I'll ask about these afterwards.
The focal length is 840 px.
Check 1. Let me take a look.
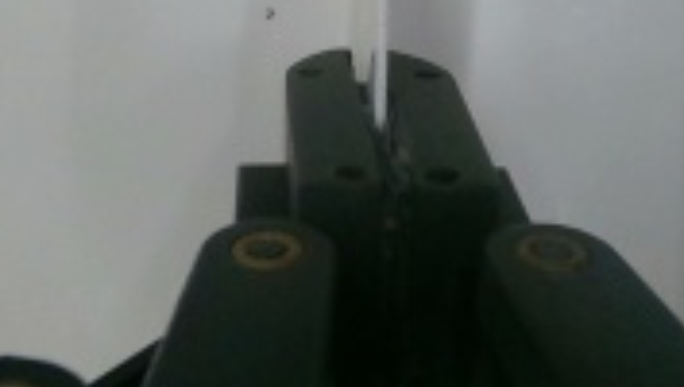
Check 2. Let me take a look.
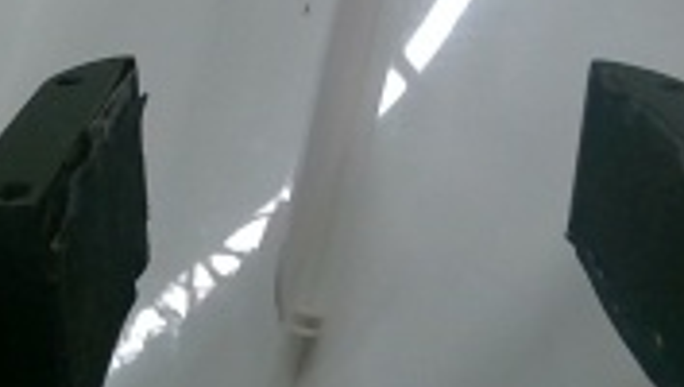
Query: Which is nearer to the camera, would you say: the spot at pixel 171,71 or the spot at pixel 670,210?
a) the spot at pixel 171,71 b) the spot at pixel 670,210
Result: b)
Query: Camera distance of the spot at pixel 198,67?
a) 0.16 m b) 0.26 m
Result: a)
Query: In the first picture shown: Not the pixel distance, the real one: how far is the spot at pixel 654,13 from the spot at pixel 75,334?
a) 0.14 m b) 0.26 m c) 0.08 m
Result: a)
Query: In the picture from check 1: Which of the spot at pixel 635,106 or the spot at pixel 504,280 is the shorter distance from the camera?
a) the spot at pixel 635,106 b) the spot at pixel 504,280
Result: b)
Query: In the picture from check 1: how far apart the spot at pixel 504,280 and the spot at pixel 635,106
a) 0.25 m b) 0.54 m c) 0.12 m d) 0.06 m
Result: c)
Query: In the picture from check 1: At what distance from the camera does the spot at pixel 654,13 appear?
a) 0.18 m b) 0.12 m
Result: a)
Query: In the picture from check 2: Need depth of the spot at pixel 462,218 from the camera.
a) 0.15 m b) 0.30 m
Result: a)
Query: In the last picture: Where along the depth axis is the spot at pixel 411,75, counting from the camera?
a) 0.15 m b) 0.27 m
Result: a)
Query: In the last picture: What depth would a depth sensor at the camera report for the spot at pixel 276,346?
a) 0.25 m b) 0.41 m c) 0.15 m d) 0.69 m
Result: c)
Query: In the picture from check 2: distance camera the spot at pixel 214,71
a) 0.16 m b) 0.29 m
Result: a)
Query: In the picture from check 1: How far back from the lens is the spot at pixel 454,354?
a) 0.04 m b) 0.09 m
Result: b)
